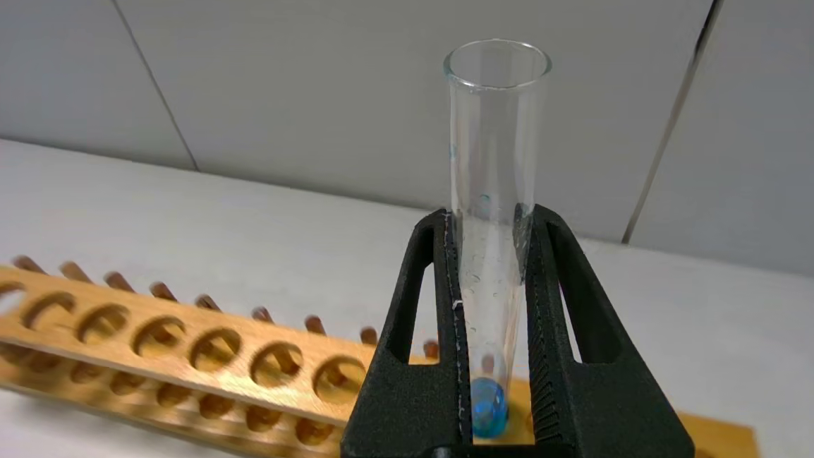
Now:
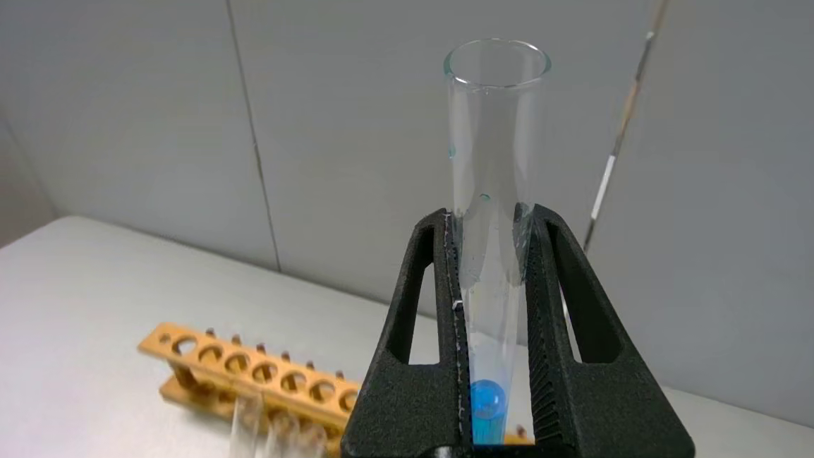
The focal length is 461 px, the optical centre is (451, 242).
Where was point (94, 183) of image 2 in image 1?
out of view
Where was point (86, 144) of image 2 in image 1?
out of view
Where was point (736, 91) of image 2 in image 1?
out of view
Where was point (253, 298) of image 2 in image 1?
[153, 210]
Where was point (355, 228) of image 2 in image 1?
[285, 72]
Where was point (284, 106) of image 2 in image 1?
out of view
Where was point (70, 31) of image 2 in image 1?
out of view
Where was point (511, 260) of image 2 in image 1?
moved
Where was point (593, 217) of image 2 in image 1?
out of view
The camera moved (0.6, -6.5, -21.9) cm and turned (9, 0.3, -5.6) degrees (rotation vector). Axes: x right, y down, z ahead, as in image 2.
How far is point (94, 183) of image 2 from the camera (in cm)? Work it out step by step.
In image 1: out of view, so can't triangulate
Depth ≈ 67.4 cm
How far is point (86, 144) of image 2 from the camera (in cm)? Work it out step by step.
In image 1: out of view, so can't triangulate
Depth ≈ 63.2 cm
